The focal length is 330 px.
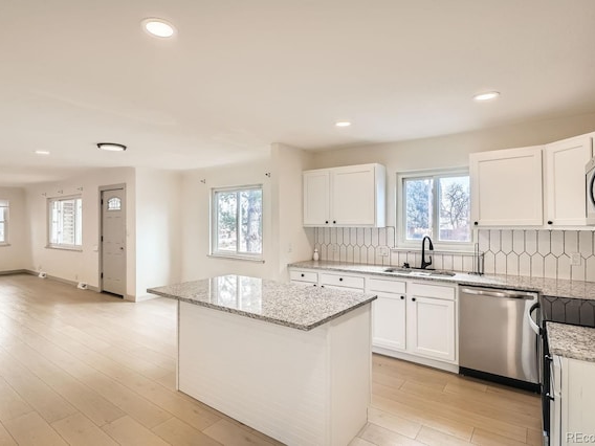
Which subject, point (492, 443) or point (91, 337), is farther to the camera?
point (91, 337)

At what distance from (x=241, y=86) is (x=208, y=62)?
38 cm

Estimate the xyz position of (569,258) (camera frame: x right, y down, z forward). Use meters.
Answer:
(2.53, 0.33, 3.10)

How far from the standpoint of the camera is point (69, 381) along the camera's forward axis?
2993 millimetres

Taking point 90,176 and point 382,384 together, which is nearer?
point 382,384

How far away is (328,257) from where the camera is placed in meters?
4.64

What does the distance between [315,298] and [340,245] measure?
2.21 metres

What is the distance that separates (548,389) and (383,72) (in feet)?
6.86

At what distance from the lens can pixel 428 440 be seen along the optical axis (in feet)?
7.23

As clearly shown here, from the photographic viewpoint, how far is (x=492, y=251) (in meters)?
3.49

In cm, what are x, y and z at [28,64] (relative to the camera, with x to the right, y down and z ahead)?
(-167, -99, 207)

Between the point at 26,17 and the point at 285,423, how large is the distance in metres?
2.66

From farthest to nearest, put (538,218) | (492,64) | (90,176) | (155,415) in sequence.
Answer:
(90,176)
(538,218)
(155,415)
(492,64)

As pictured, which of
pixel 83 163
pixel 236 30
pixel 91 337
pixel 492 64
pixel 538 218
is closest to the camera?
pixel 236 30

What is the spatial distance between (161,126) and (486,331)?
369 cm

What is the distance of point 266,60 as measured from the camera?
203 centimetres

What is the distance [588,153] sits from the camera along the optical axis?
8.37 feet

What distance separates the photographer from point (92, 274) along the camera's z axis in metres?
6.85

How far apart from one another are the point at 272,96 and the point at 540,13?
1.70 m

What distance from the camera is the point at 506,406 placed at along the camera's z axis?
260 centimetres

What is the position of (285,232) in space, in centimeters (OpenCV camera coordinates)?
(-15, 12, 418)

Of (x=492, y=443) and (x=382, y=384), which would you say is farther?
(x=382, y=384)

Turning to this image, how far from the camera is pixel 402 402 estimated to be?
2.67 m
